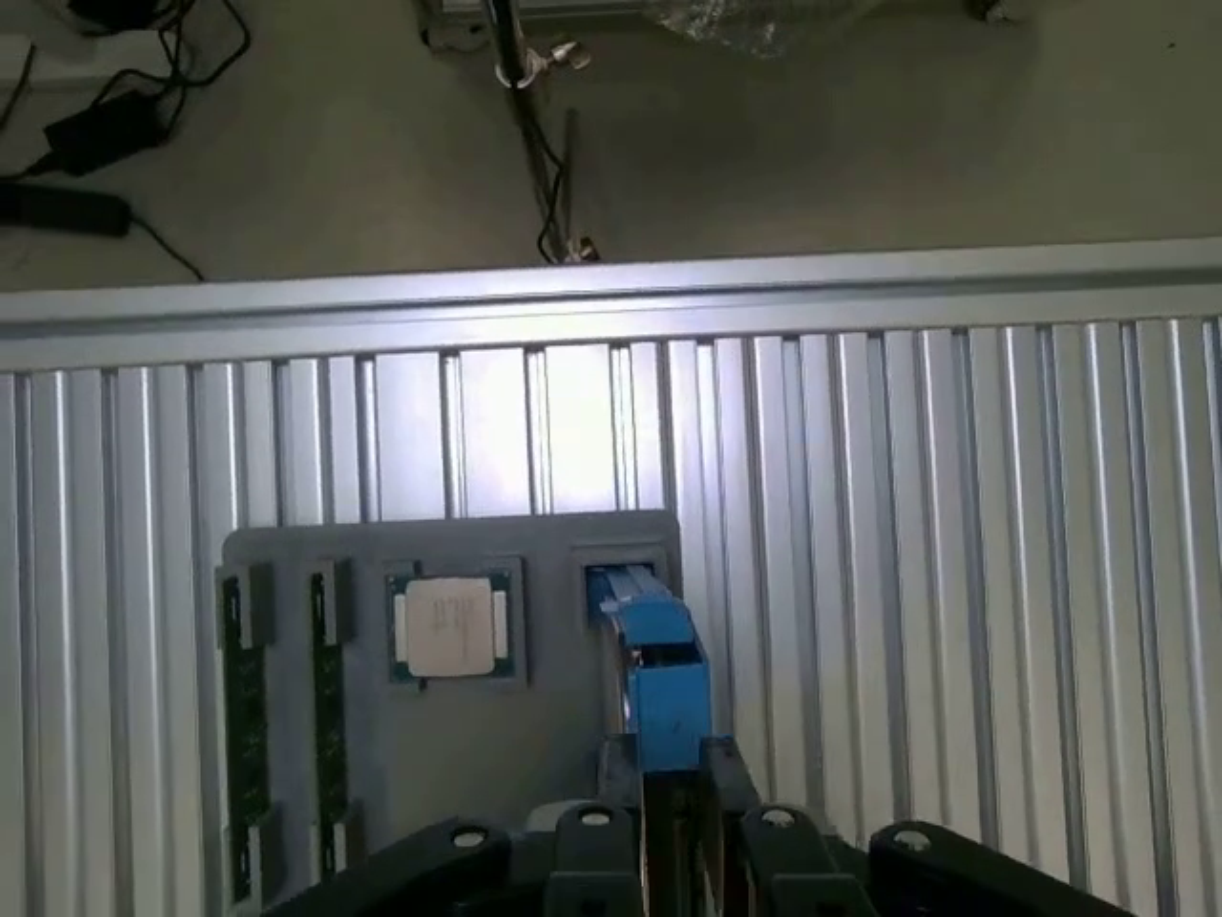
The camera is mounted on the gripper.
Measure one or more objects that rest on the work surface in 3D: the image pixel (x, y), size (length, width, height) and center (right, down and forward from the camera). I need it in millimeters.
- gray plastic tray: [499, 751]; [197, 159, 16]; [-66, 105, 334] mm

